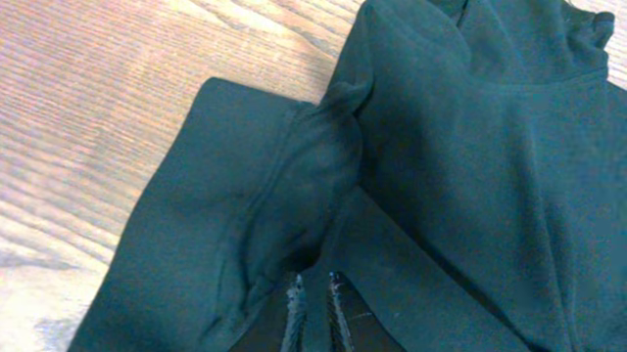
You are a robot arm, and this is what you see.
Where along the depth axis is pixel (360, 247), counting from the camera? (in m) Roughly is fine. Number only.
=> 0.19
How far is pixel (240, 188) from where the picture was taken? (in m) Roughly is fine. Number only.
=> 0.20
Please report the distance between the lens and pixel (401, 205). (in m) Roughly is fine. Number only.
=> 0.20
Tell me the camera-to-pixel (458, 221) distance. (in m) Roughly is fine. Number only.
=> 0.20
